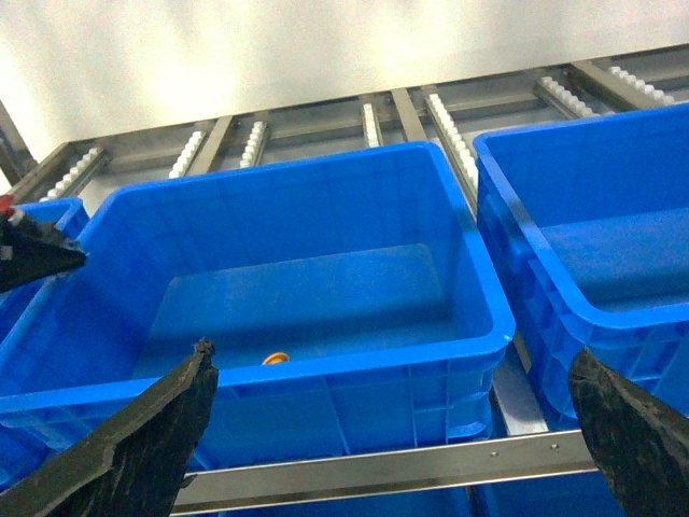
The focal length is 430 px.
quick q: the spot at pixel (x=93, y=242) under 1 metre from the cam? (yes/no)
Yes
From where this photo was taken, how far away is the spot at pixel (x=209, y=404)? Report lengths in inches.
About 3.8 inches.
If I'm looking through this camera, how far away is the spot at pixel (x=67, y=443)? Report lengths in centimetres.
37.7 centimetres, roughly.
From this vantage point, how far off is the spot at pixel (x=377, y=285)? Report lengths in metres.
Around 0.588 metres.
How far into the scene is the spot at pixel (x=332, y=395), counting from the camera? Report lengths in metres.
Around 0.337 metres.
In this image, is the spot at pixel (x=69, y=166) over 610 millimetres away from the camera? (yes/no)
Yes
